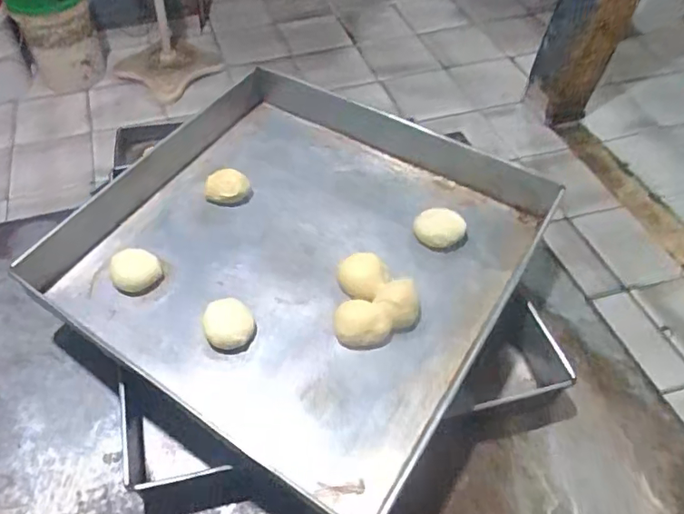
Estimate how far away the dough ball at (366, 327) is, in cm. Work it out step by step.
Edge pixels: (333, 324), (392, 324)
Physical size ≈ 6.3 cm
Apparent size = 392 − 333 = 59 px
Focal length ≈ 530 px
Distance = focal length × physical size ÷ apparent size = 530 × 6.3 ÷ 59 = 56.6 cm
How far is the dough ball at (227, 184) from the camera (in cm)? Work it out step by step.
Edge pixels: (204, 186), (251, 187)
Physical size ≈ 6.2 cm
Apparent size = √((251 − 204)² + (187 − 186)²) = 47 px
Distance = focal length × physical size ÷ apparent size = 530 × 6.2 ÷ 47 = 69.9 cm
